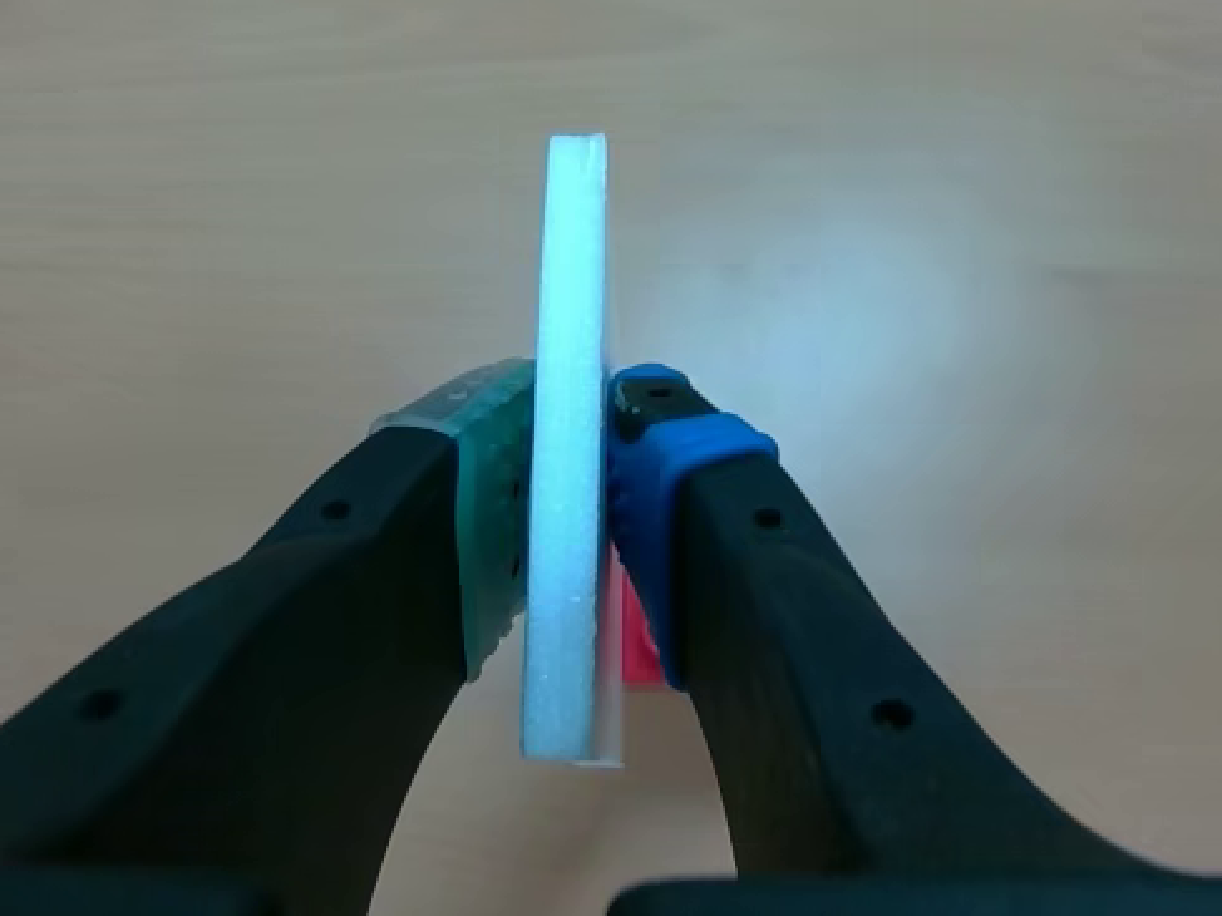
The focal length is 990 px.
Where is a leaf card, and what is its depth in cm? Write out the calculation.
Location: (575, 259)
Edge pixels: (569, 761), (589, 134)
Size in pixels = sqrt((589 - 569)^2 + (761 - 134)^2) = 627 px
Real size ≈ 7.1 cm
Distance from the camera = focal length * real size / size in pixels = 990 * 7.1 / 627 = 11.2 cm
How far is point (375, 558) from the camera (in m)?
0.085
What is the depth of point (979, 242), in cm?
26.5
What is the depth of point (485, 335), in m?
0.243
